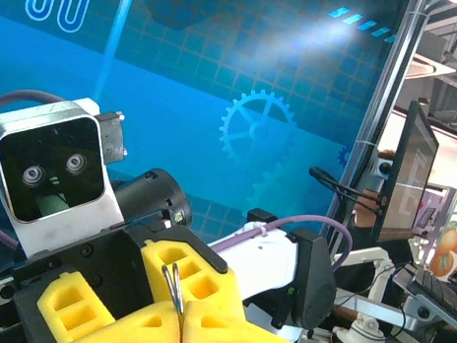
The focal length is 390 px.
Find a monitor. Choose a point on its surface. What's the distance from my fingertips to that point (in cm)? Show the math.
Where the fingertips would meet: pixel (180, 324), depth ≈ 9.3 cm
Monitor: pixel (404, 186), depth ≈ 65.6 cm
Ahead = object depth - fingertip depth = 65.6 - 9.3 = 56.3 cm
Right of the fingertips ≈ 39.4 cm
Down from the fingertips ≈ -2.9 cm
Distance = √(ahead² + right² + down²) = √(56.3² + 39.4² + (-2.9)²) = 68.8 cm
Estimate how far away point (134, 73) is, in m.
0.68
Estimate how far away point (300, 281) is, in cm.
39.4
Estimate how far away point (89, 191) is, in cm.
17.9
